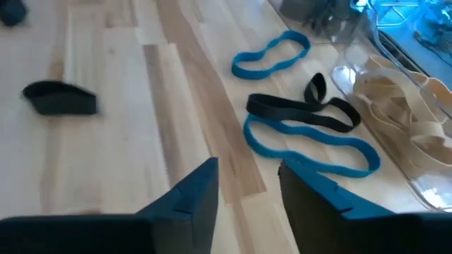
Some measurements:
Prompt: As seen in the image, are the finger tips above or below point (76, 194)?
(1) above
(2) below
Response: 1

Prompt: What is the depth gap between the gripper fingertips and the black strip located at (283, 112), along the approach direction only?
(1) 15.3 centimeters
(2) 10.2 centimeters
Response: 1

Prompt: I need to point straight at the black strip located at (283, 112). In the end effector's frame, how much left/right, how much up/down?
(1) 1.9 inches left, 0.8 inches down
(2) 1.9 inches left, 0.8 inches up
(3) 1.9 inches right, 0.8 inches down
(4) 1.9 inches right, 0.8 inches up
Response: 3

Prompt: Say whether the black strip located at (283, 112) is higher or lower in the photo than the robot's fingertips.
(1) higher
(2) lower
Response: 1

